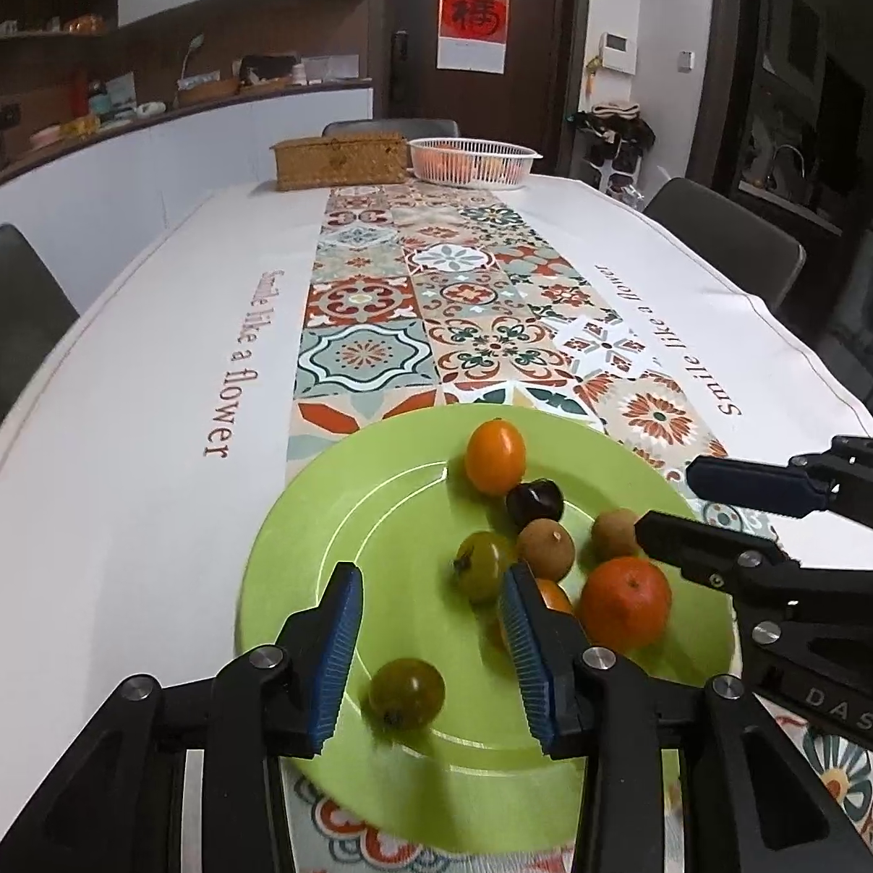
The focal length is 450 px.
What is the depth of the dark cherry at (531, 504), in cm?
21.4
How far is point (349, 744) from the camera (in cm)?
13.5
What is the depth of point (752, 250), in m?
0.494
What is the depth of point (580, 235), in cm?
55.8
